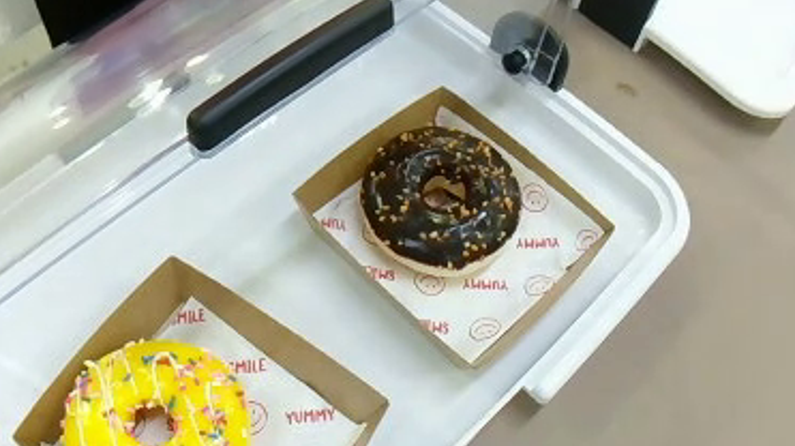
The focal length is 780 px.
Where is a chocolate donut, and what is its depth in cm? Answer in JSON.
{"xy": [438, 191], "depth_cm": 43.9}
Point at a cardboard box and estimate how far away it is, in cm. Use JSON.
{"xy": [174, 281], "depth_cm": 41.3}
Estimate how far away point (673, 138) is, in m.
0.504
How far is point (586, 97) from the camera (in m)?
0.517
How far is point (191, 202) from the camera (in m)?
0.462
